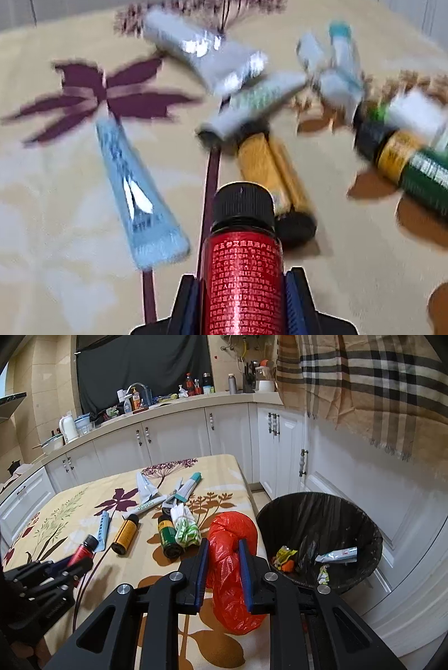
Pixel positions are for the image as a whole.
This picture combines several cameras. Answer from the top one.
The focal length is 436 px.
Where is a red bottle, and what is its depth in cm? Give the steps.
Position in the image: (241, 321)
Endpoints: (201, 306), (285, 306)
Size in pixels = 285 - 201 = 84 px
Physical size: about 2.1 cm
Distance = focal length * physical size / size in pixels = 436 * 2.1 / 84 = 10.9 cm
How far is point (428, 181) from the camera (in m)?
0.19
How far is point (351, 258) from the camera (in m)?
0.17
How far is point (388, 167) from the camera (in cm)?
20.3
